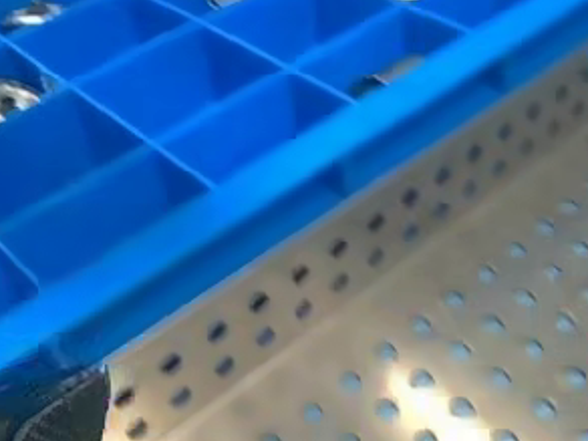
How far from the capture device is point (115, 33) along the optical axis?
1.121 ft

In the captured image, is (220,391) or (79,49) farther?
(79,49)

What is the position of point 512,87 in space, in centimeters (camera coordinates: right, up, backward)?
(7.2, 4.4, -27.2)

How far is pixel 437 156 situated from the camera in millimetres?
252

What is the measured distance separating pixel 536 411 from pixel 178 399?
0.10 meters

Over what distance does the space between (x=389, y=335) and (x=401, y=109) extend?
68 mm

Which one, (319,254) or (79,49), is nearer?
(319,254)

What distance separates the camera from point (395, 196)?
247 millimetres

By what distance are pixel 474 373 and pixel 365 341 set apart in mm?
34

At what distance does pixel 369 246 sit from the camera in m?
0.25

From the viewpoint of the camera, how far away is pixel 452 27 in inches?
12.17

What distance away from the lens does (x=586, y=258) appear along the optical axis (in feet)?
0.87

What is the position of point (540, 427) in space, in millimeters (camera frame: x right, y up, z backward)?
(69, -58, -219)

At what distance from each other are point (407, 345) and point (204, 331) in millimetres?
67

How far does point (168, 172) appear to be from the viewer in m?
0.26

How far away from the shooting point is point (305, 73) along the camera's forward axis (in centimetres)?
29.3

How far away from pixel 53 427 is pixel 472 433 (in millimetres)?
162

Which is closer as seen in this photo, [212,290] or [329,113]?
[212,290]

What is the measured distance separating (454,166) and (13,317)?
146mm

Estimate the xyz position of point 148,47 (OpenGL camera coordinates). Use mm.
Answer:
(-54, 63, -302)

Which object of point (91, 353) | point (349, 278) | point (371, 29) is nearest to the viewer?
point (91, 353)

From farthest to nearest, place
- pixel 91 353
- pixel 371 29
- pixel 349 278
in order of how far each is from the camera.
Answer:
pixel 371 29
pixel 349 278
pixel 91 353

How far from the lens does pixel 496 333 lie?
246 millimetres
